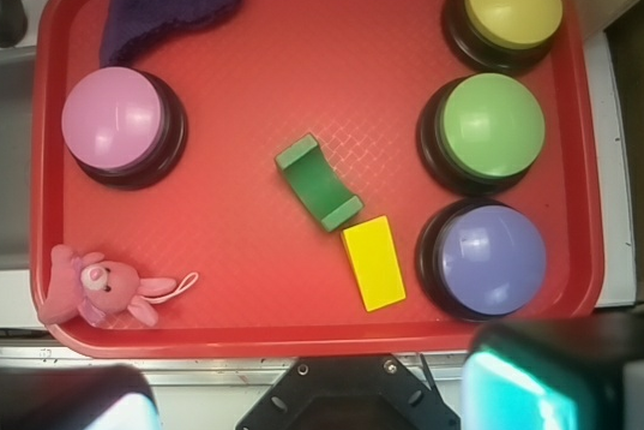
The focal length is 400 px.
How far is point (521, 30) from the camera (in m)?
0.259
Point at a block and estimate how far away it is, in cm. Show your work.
Pixel: (319, 180)
Opposite edges: (291, 147), (345, 221)
Apparent span = √((345 − 291)² + (221 − 147)²) = 92 px
Real span ≈ 6.0 cm
Depth = focal length × real span / apparent span = 400 × 6.0 / 92 = 26.1 cm
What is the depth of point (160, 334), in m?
0.281
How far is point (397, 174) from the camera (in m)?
0.291
